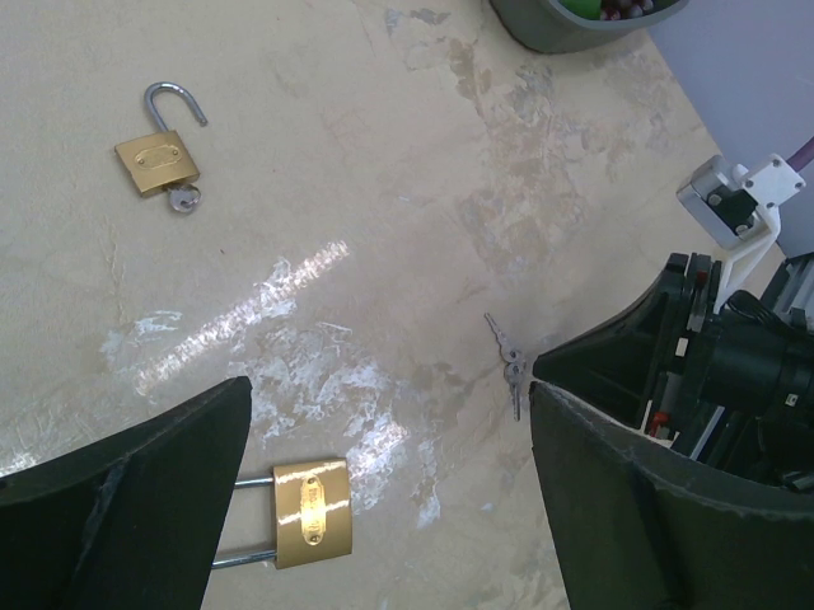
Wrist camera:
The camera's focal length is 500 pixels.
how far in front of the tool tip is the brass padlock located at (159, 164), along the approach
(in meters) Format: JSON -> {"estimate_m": 0.181}
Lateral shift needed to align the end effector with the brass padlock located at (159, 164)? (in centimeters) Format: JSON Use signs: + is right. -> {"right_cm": -14.3}
